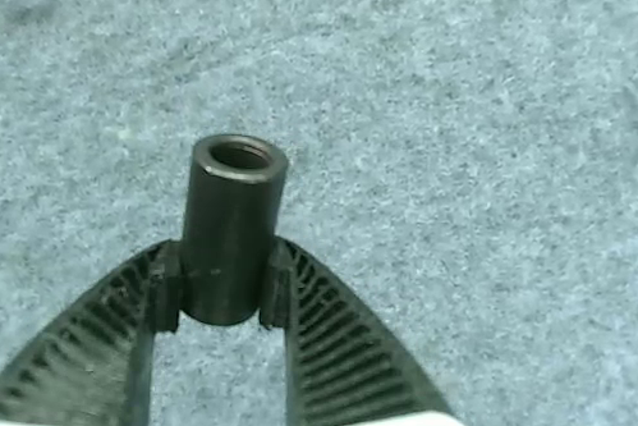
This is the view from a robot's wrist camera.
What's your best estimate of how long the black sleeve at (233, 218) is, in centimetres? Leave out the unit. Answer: 3.9
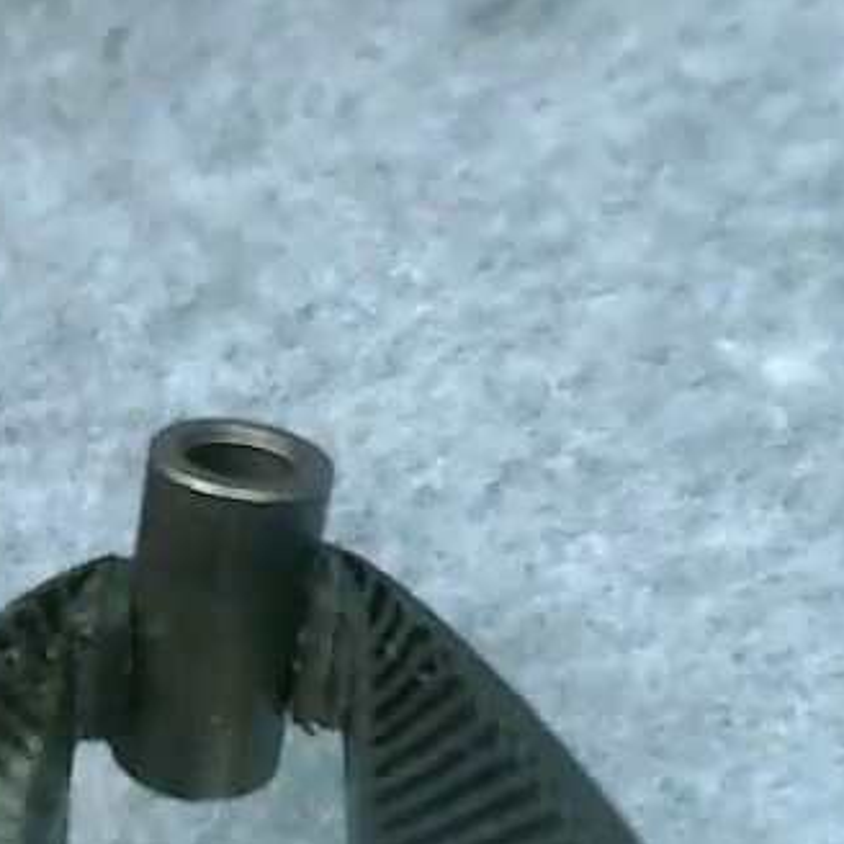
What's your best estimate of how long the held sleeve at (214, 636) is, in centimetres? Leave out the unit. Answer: 3.8
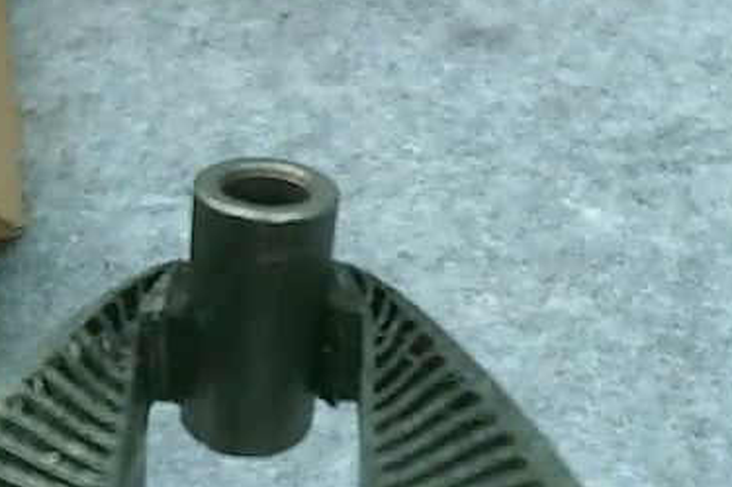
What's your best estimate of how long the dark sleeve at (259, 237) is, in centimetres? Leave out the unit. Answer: 3.9
